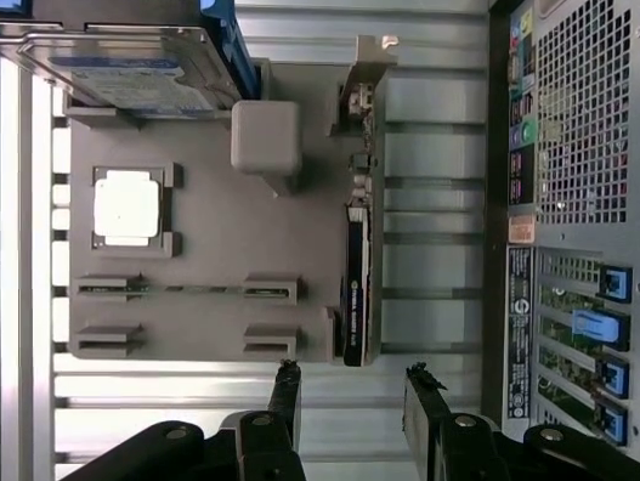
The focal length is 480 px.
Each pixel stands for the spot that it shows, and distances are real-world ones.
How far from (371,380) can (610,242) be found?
0.629ft

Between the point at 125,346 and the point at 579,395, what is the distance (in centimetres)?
27.8

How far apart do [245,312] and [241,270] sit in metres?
0.03

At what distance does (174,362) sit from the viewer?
1.127 feet

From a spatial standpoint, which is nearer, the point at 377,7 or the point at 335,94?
the point at 335,94

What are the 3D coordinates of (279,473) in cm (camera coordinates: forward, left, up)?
(8.3, 0.7, -4.0)

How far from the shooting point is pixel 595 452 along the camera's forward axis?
0.295ft

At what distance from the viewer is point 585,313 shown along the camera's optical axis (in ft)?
0.71

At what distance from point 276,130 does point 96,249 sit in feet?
0.62

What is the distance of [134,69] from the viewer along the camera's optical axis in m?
0.23

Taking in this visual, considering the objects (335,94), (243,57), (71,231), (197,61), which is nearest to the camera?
(197,61)

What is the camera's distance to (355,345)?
26.6 cm

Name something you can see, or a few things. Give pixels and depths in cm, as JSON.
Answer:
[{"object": "gpu", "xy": [356, 259], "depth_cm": 26.2}, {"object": "tray", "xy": [187, 266], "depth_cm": 33.6}]

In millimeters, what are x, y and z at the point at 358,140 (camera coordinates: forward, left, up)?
(336, -27, 71)

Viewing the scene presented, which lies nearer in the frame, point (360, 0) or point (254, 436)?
point (254, 436)

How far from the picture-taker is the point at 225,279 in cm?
33.7

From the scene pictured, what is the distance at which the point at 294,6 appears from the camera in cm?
33.8

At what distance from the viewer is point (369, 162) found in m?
0.26
